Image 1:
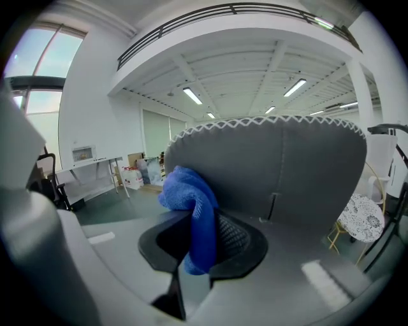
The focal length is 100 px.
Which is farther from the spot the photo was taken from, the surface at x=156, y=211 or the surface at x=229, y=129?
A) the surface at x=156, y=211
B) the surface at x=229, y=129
A
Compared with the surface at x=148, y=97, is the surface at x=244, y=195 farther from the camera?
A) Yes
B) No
B
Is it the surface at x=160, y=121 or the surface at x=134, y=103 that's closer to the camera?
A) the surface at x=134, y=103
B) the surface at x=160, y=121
A
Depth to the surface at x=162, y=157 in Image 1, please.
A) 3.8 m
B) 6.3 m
A
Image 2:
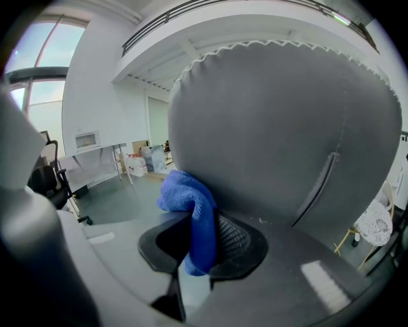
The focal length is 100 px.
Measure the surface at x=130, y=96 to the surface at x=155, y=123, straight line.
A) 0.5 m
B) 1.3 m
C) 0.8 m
B
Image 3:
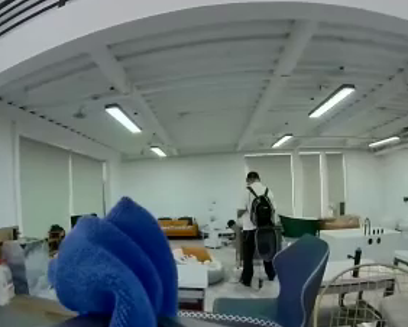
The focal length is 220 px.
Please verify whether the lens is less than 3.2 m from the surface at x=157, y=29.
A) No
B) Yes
B
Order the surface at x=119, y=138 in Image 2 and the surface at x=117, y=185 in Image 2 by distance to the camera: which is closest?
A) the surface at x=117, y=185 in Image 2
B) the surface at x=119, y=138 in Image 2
A
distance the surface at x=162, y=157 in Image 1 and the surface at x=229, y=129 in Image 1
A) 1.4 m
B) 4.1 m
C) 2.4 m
B
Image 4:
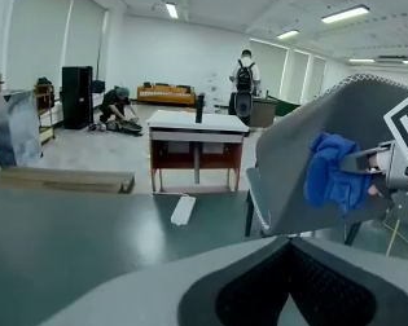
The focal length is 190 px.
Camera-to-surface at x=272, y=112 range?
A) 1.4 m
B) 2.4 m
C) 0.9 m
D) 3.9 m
D
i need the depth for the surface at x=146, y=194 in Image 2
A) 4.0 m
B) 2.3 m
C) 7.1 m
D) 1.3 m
D
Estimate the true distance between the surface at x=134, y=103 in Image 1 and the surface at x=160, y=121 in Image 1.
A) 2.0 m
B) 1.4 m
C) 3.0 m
B
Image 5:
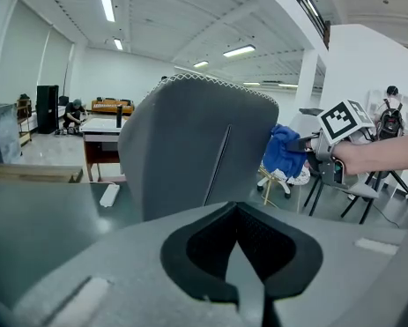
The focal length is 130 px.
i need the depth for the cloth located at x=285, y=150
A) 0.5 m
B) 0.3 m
B
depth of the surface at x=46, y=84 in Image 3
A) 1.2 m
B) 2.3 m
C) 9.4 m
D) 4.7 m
B
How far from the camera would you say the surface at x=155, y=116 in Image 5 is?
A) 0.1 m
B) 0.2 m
B
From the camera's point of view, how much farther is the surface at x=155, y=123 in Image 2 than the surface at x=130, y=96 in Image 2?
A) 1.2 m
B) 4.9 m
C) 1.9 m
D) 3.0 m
A
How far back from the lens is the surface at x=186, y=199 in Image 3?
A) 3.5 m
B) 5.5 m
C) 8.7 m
B
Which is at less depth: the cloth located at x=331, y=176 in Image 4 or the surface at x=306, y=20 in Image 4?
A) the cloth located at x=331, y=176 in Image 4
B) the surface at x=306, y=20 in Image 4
A
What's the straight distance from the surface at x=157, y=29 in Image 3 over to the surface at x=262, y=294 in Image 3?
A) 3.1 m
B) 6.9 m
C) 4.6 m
A
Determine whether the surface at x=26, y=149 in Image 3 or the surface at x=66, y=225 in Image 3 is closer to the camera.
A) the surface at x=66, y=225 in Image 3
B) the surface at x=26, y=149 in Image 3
B
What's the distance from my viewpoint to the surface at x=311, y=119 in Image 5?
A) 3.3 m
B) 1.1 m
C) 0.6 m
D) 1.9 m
B
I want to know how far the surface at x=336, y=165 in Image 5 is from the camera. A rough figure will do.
0.2 m
